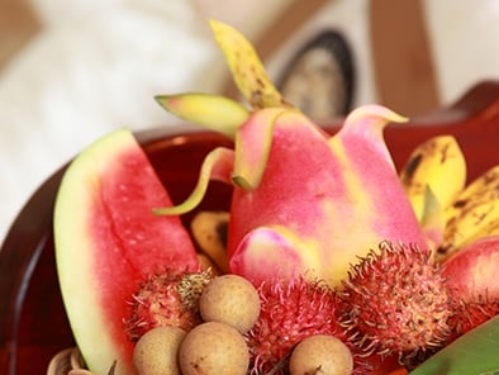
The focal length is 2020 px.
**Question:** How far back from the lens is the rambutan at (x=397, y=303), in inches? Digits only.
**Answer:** 33.7

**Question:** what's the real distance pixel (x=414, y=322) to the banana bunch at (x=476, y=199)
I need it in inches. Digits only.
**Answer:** 7.6

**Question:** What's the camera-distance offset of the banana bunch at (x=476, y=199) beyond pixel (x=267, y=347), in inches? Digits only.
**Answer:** 7.0

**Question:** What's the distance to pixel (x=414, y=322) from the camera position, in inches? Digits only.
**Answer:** 33.8

